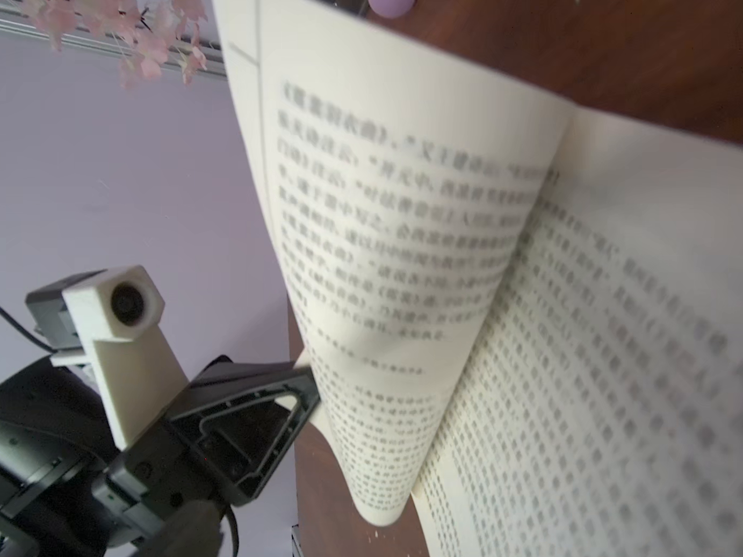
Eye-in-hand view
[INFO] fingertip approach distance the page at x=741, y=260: 0.4 inches
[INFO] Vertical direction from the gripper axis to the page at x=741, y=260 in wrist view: up
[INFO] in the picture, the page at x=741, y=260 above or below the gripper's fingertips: above
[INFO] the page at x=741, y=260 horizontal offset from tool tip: right by 3.0 inches
